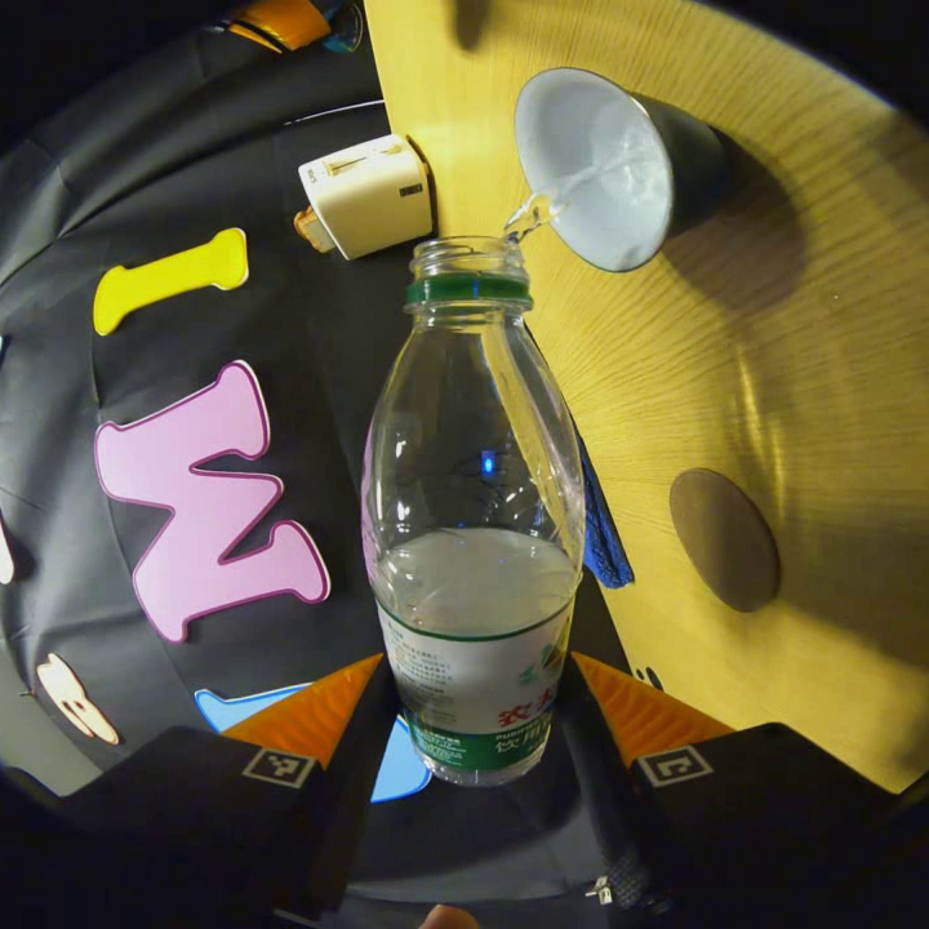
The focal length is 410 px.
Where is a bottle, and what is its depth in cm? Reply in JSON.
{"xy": [474, 498], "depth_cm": 8.9}
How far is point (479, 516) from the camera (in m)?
0.090
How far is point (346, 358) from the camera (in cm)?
51.7
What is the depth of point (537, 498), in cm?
9.3
